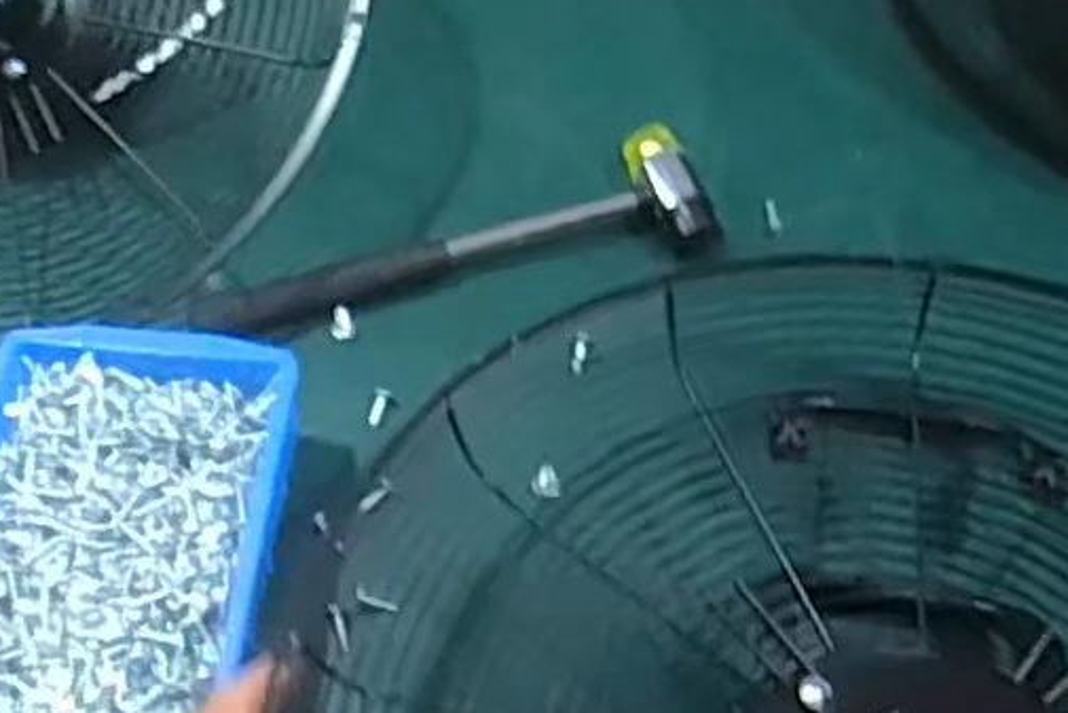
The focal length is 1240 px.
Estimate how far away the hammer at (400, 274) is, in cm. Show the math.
Edge pixels: (192, 328), (675, 137)
True size across the line of sight ~ 27.0 cm
Size in the image = sqrt((675 - 192)**2 + (328 - 137)**2) = 519 px
Distance from the camera = focal length * true size / size in the image = 1240 * 27.0 / 519 = 64.5 cm
